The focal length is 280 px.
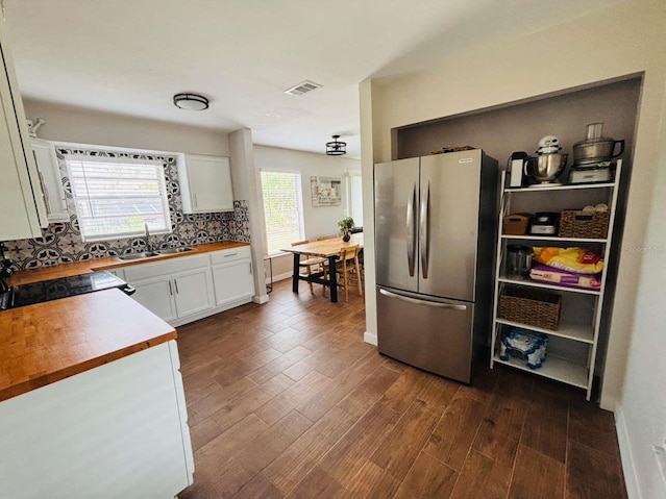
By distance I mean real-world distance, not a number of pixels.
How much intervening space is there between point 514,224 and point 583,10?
1.25 metres

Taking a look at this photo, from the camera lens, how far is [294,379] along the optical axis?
2261 mm

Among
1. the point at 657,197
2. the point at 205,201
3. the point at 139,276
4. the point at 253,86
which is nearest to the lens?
the point at 657,197

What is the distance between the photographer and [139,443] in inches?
46.2

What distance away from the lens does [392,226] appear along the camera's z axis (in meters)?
2.24

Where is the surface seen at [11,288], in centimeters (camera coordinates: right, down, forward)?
(-235, 28, 202)

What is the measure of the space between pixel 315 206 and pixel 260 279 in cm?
227

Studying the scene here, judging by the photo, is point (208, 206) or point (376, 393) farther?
point (208, 206)

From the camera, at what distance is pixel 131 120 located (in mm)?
3071

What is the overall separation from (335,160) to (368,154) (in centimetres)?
382

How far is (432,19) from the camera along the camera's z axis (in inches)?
62.0

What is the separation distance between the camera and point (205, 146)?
3.70 m

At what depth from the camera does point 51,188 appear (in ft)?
8.09

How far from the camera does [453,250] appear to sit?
1974 mm

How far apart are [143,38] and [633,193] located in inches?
118

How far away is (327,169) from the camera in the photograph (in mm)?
5934

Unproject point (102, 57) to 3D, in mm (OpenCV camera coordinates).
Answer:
(-1520, -1265, 1817)

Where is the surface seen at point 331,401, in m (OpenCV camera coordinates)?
(-0.01, 1.10, 2.00)

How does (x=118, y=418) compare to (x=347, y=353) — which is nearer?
(x=118, y=418)

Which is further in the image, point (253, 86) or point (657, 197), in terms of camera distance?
point (253, 86)

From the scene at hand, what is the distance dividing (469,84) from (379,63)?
2.22 feet

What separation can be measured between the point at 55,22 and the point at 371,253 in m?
2.49

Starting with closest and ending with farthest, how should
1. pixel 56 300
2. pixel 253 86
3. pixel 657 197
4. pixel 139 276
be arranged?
pixel 657 197 < pixel 56 300 < pixel 253 86 < pixel 139 276
